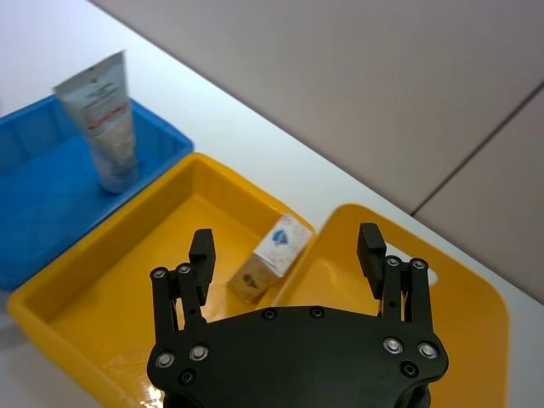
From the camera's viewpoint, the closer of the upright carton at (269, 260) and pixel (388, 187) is the upright carton at (269, 260).
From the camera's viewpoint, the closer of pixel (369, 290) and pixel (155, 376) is pixel (155, 376).
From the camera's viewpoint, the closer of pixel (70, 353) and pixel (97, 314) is pixel (70, 353).
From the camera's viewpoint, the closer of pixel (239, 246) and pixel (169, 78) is pixel (239, 246).
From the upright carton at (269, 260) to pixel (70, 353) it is seventeen centimetres.
